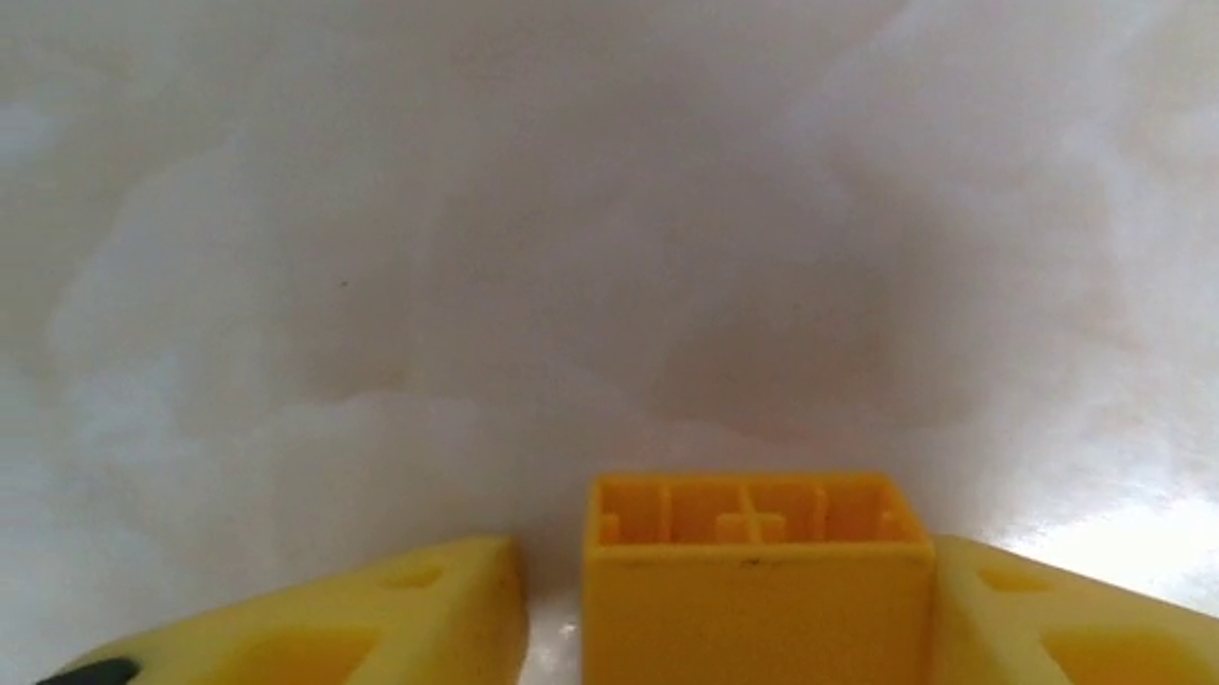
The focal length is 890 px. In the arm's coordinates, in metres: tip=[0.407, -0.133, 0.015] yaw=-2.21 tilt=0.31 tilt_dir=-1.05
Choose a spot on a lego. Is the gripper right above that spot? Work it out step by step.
Lego: at (753, 614)
Where the gripper would land: (713, 574)
Offset right in the picture ≈ 0.002 m
Offset up in the picture ≈ 0.004 m
Picture right, in the arm's axes = (cos(yaw), sin(yaw)) = (cos(-2.21), sin(-2.21)) = (-0.597, -0.803)
Picture up, in the arm's axes = (-sin(yaw), cos(yaw)) = (0.803, -0.597)
Move = offset right * picture right + offset up * picture up = 0.002 * (-0.597, -0.803) + 0.004 * (0.803, -0.597) = (0.002, -0.004) m
Goal = tip + move = (0.407, -0.133) + (0.002, -0.004) = (0.409, -0.137) m
Length of the move = sqrt(0.002^2 + (-0.004)^2) = 0.004 m
Lined up (within 0.02 m)? 0.004 < 0.02, so yes
